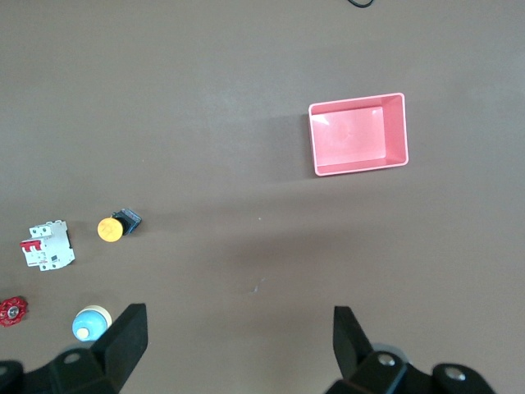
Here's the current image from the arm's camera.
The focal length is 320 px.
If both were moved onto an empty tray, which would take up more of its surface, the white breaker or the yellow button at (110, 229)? the white breaker
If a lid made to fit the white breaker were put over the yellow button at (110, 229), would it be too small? no
